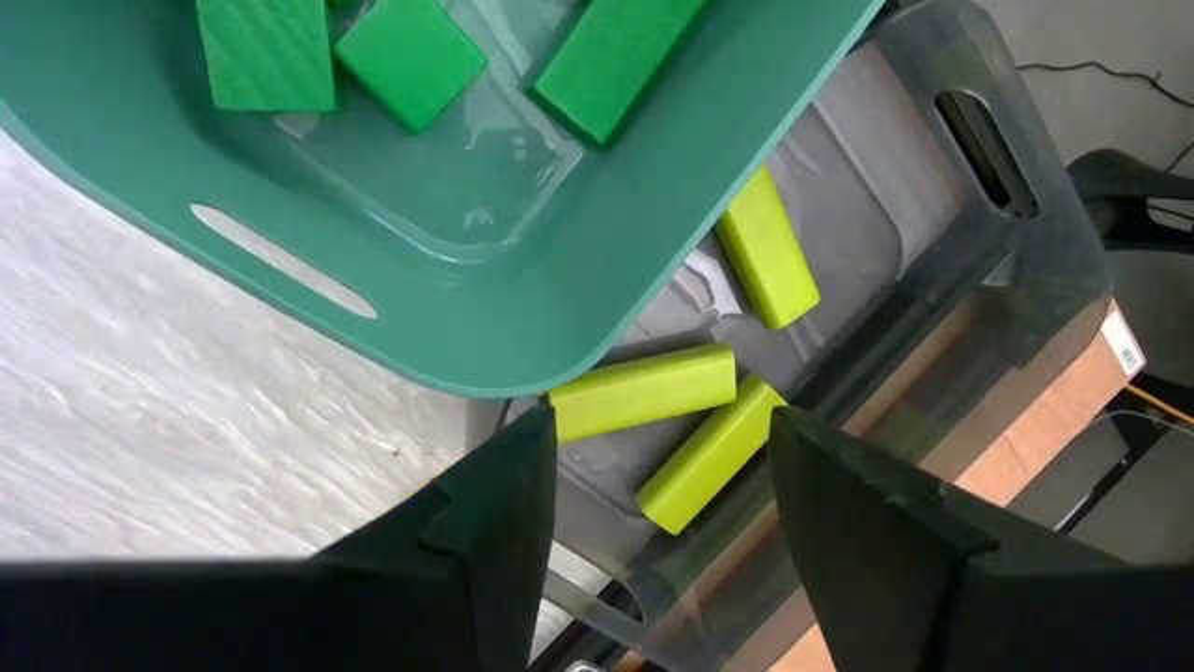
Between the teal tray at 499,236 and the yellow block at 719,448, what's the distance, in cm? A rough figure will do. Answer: Approximately 13 centimetres
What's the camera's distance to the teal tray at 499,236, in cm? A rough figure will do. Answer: Approximately 22 centimetres
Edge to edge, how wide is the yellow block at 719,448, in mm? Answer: Approximately 25 millimetres
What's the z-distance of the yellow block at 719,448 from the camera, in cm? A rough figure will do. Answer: Approximately 26 centimetres
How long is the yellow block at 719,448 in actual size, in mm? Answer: Approximately 78 millimetres
